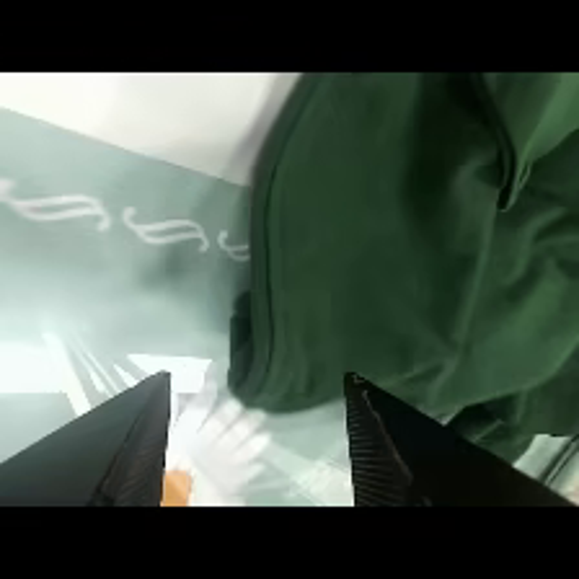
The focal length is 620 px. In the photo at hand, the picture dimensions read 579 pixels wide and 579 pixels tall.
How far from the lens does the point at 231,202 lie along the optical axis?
0.643 ft

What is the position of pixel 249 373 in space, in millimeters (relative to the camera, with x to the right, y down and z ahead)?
(-8, 29, 242)

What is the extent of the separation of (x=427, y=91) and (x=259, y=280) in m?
0.087

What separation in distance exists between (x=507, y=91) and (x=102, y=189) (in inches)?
5.37

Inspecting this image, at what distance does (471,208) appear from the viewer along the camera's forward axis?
0.238m

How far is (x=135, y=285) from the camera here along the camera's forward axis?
18.8cm

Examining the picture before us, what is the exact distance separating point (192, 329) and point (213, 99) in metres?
0.078

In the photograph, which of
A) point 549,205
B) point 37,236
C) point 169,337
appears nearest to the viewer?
point 37,236

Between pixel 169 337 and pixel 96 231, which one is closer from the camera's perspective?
pixel 96 231

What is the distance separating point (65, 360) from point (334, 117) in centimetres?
11.4

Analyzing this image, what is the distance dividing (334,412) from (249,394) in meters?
0.076

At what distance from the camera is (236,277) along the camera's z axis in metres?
0.215

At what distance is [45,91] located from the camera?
0.143 m

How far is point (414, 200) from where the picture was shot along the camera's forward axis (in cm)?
23.9

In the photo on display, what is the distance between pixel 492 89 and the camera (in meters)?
0.206

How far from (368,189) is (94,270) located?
0.346 ft

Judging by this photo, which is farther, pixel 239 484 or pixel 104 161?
pixel 239 484

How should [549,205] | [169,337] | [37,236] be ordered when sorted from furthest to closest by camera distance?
1. [549,205]
2. [169,337]
3. [37,236]

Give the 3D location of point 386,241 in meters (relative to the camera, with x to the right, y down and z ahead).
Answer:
(0.046, -0.023, 0.247)

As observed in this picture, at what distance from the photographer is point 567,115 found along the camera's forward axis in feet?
0.748

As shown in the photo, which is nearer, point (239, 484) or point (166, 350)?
point (166, 350)

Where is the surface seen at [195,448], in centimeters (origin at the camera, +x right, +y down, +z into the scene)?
(-3.0, 6.0, 24.8)

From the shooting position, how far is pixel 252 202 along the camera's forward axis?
202 mm
